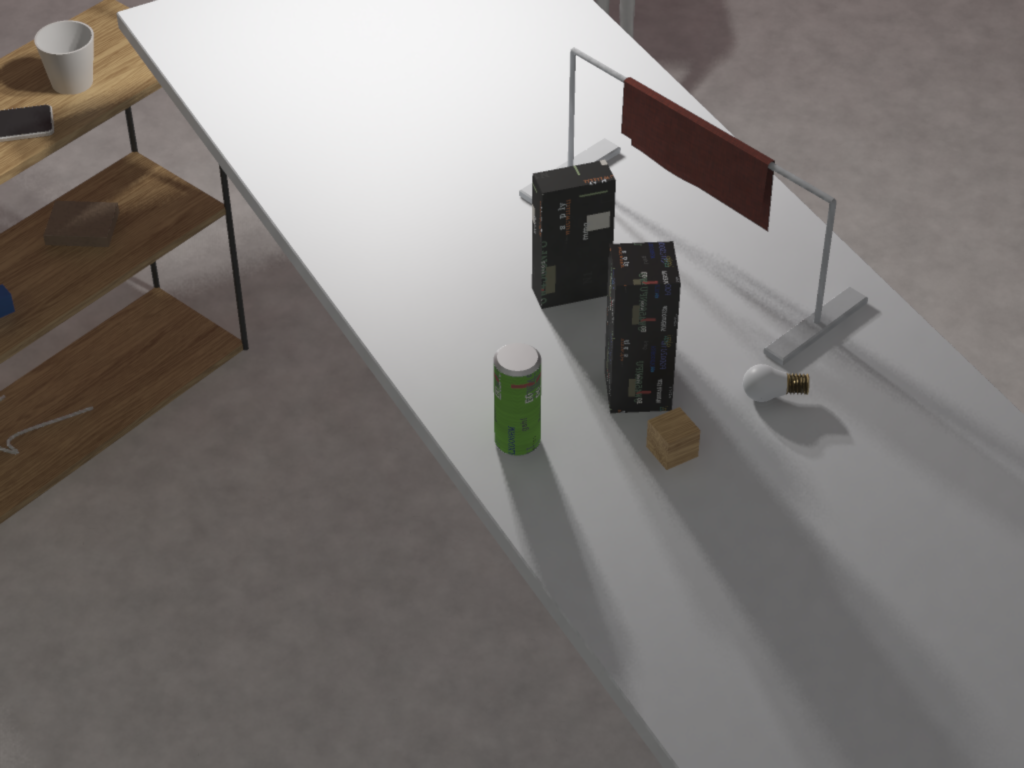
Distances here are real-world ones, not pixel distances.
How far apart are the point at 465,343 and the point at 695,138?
37.0 cm

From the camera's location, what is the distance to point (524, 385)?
227.3cm

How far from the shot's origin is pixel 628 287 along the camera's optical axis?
226.8 centimetres

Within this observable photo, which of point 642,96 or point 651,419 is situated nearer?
point 651,419

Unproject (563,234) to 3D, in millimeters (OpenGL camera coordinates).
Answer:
(61, 178, -2459)

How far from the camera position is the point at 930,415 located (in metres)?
2.400

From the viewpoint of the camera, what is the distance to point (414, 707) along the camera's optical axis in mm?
3169

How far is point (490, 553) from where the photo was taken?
3.393 metres

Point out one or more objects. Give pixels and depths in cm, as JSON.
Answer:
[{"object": "bulb", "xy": [773, 383], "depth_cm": 238.9}, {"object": "can", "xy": [517, 399], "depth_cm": 228.7}]

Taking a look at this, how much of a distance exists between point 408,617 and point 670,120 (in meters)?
1.112

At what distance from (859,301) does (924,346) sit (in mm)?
99

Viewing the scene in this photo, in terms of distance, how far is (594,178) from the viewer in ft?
7.960

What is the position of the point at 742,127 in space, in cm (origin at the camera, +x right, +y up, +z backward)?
(46.9, 52.2, -421.4)

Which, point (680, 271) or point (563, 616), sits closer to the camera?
point (563, 616)

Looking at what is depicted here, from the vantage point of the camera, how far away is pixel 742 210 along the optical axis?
2.511 meters

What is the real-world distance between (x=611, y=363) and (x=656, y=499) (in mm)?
166

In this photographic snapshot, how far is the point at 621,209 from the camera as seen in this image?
105.15 inches
